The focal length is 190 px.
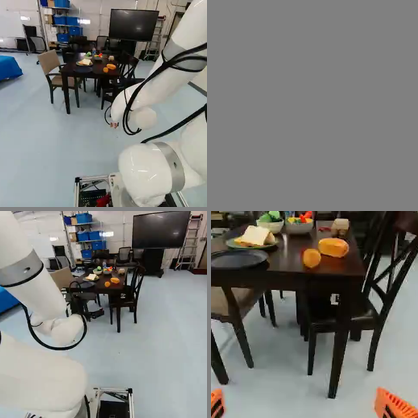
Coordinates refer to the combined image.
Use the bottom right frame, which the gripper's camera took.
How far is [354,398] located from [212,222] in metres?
4.56

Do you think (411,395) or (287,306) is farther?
(287,306)

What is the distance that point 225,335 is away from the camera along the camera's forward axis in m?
1.53

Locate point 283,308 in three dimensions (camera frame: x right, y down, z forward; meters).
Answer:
(-0.313, -0.057, 1.958)

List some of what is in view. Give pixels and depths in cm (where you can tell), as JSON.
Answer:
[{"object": "dark wooden chair", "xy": [390, 275]}, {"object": "green plate", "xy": [269, 244], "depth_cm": 101.5}, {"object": "empty dark plate", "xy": [234, 258], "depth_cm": 82.4}, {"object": "round orange fruit", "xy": [312, 257], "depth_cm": 75.6}, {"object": "dark table", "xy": [276, 277], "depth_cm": 73.0}]

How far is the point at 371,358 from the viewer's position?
1.20 meters

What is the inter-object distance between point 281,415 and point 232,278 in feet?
2.32

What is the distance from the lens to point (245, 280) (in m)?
0.76

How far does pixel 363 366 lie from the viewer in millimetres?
1280

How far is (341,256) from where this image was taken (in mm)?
876

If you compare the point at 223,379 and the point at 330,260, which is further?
the point at 223,379

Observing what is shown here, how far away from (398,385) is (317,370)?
0.50m

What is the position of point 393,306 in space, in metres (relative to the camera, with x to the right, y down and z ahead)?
(0.782, -0.064, 2.041)

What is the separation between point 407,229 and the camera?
96.6 cm

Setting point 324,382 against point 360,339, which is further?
point 360,339

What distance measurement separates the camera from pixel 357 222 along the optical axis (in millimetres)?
4022

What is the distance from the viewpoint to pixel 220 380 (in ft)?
3.53

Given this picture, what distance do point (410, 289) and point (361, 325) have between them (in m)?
1.62
